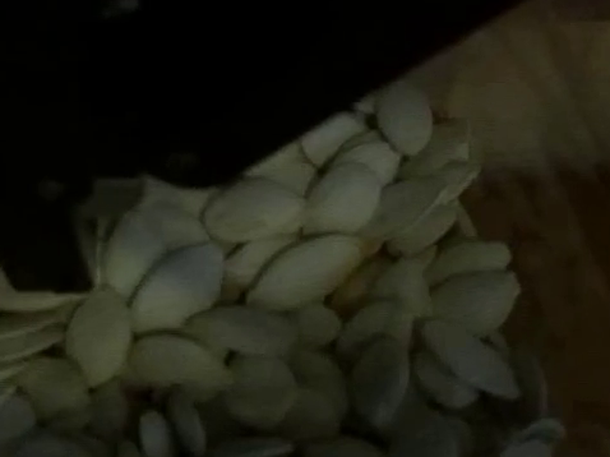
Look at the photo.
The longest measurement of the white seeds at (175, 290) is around 20 mm.
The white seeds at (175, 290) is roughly 12 mm across.
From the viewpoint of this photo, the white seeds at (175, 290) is 169 mm away.
